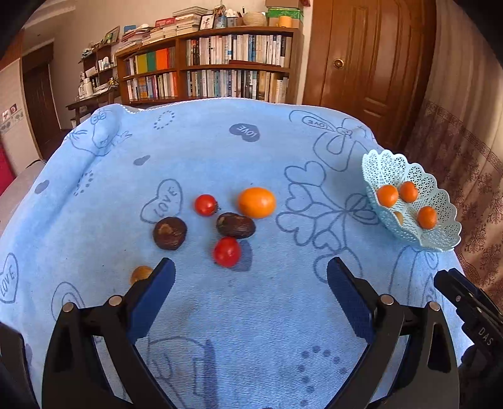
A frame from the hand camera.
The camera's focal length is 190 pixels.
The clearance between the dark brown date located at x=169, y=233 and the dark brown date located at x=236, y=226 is 3.4 cm.
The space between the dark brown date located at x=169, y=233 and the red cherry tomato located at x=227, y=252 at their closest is 3.7 cm.
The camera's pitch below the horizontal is 48°.
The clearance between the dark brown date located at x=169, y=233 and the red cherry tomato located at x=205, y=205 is 2.7 cm.
